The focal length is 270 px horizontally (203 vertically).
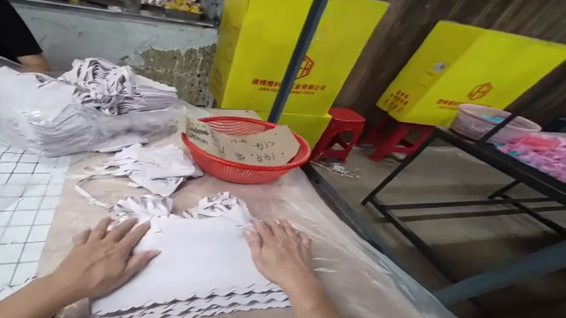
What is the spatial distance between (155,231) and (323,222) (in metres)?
0.357

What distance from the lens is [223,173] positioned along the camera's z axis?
616 millimetres

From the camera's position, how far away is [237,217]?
1.381 ft

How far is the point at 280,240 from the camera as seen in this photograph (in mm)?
388

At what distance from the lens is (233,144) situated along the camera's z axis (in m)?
0.739

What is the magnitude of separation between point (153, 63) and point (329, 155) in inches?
58.26

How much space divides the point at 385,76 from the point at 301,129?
3.166 feet

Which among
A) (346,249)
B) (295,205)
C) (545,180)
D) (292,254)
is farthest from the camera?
(545,180)

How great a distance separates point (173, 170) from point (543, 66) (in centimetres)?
236.4

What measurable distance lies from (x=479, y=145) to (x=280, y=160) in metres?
1.092

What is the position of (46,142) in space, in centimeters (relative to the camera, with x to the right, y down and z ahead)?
(-49.9, -5.7, 51.0)

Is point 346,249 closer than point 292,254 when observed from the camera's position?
No

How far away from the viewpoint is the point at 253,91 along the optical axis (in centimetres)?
154.9

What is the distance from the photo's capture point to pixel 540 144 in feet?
4.750

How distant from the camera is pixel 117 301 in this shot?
0.822 feet

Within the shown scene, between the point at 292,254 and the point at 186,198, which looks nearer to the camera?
the point at 292,254

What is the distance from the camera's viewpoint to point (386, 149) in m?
2.819

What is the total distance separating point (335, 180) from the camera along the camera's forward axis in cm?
217.8

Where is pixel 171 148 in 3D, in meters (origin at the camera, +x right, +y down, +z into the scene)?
(-0.287, -0.040, 0.686)

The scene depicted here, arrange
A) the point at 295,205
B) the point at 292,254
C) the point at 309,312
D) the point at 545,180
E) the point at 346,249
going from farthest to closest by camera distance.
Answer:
the point at 545,180 > the point at 295,205 > the point at 346,249 > the point at 292,254 > the point at 309,312

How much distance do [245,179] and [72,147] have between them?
42.9cm

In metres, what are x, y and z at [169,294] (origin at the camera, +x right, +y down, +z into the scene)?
(-0.136, 0.222, 0.282)

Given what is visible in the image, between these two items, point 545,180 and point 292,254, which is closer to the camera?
point 292,254
